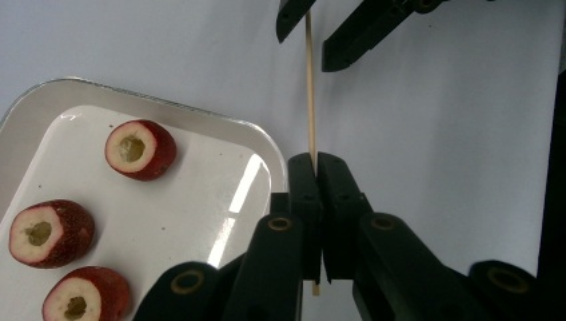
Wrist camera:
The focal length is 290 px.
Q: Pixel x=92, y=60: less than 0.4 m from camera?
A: yes
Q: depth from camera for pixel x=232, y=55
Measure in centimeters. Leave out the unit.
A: 17.0
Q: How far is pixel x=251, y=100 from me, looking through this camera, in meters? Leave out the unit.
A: 0.163
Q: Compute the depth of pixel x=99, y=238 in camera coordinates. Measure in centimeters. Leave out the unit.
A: 14.7
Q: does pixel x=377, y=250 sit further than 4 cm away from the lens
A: yes
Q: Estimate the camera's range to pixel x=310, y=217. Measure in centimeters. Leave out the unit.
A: 7.7
